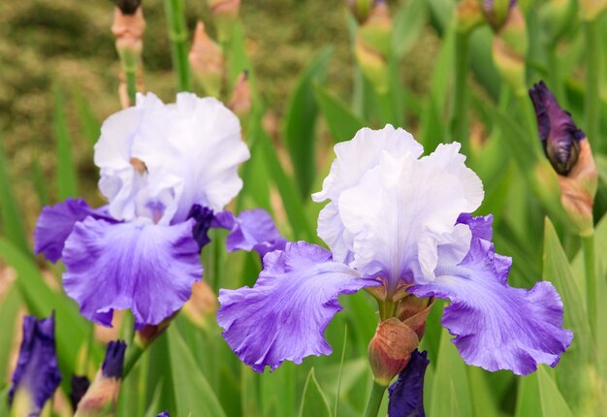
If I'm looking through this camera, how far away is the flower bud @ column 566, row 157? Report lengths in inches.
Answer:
The flower bud @ column 566, row 157 sits about 27.1 inches away.
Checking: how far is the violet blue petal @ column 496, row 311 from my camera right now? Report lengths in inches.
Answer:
It's 21.8 inches away.
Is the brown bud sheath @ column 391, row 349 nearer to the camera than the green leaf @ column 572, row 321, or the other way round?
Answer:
The brown bud sheath is closer to the camera.
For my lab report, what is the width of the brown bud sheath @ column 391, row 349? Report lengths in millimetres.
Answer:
Roughly 16 millimetres.
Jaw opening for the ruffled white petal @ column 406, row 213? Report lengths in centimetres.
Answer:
5.9 centimetres
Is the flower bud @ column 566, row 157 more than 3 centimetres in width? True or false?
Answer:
False
